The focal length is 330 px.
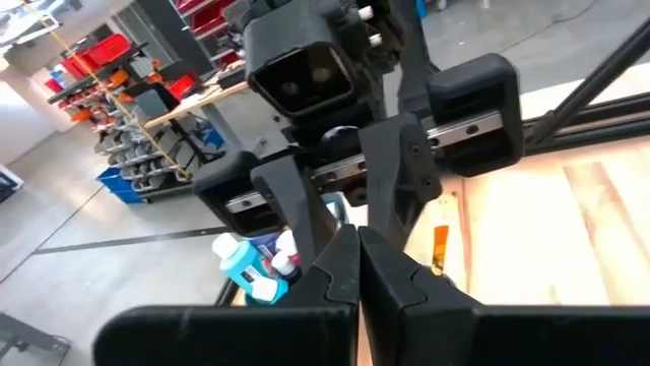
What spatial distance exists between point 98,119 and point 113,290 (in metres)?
1.493

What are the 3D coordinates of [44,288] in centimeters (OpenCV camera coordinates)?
(-260.4, 93.9, 298.5)

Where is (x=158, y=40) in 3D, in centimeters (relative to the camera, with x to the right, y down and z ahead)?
(-248.3, -214.3, 479.2)

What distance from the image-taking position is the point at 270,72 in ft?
0.519

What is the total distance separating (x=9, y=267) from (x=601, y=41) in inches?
227.53

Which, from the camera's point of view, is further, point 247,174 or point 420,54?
point 420,54

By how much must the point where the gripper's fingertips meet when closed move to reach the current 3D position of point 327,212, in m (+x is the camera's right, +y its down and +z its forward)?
(-0.010, -0.004, 0.076)

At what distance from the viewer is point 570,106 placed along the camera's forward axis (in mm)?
455

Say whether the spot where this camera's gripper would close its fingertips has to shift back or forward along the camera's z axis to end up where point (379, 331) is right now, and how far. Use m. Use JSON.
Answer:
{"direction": "back", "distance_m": 0.033}

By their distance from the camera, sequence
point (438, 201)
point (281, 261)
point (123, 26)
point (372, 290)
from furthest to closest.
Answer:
point (123, 26)
point (438, 201)
point (281, 261)
point (372, 290)

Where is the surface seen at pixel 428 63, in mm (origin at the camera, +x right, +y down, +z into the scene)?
(148, -180, 482)

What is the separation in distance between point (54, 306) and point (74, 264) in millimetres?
514

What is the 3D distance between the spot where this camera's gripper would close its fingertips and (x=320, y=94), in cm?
9.8

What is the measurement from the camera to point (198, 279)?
6.885ft

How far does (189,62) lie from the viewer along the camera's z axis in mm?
2570

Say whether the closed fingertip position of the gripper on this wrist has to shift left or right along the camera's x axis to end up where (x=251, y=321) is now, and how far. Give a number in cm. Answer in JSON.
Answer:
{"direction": "left", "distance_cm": 1.8}

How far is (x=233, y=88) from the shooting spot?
207.6 centimetres

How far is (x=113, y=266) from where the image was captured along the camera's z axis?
271.4cm

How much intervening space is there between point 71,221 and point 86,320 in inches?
90.99

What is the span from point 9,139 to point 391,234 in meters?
6.354

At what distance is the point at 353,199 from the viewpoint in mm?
216

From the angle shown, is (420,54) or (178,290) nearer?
(420,54)

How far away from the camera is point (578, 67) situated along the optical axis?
2011mm

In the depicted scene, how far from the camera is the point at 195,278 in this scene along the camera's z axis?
2123 millimetres

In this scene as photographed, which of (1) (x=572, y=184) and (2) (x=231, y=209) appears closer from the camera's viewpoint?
(2) (x=231, y=209)

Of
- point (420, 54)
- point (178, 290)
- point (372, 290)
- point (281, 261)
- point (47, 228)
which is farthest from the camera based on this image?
point (47, 228)

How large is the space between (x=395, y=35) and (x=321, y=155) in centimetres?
14.9
